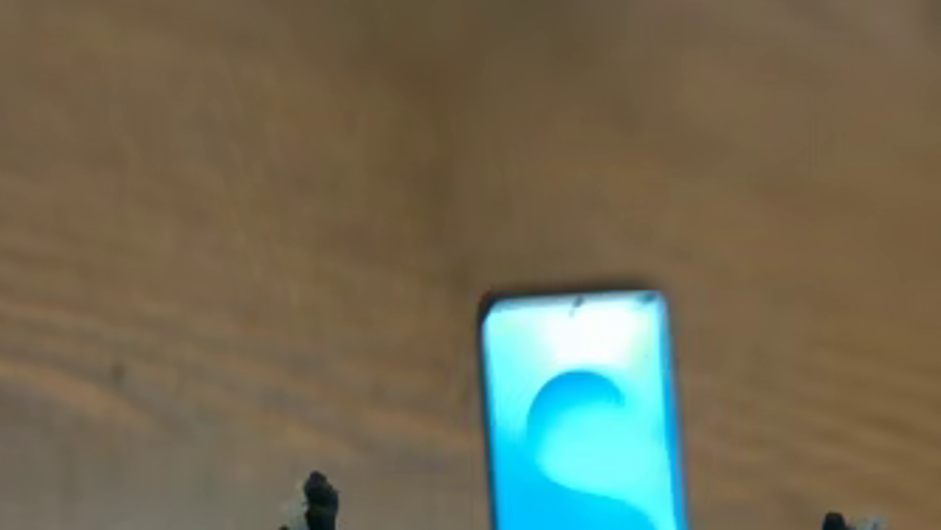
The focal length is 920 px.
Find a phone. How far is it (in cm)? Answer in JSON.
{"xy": [576, 353], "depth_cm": 35.6}
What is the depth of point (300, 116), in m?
0.348
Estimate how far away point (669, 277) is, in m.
0.381
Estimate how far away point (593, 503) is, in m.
0.349
